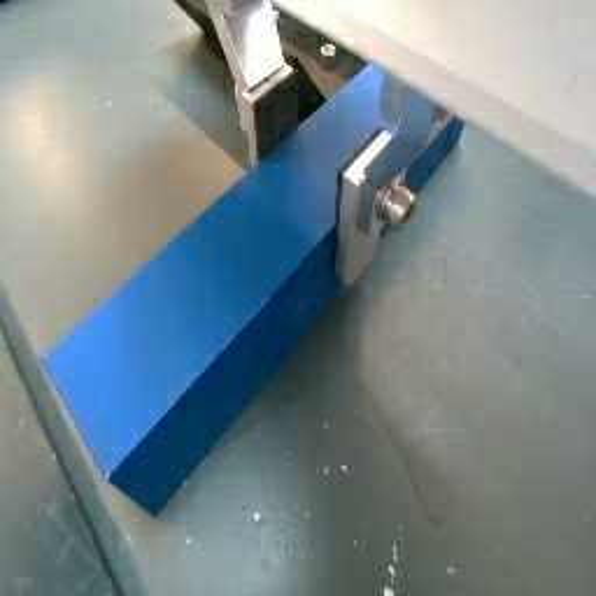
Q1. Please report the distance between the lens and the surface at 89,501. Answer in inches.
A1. 4.8 inches or so.

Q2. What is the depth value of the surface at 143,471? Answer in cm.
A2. Its depth is about 10.7 centimeters.

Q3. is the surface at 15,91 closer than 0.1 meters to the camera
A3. No

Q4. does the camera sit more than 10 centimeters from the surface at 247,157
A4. Yes

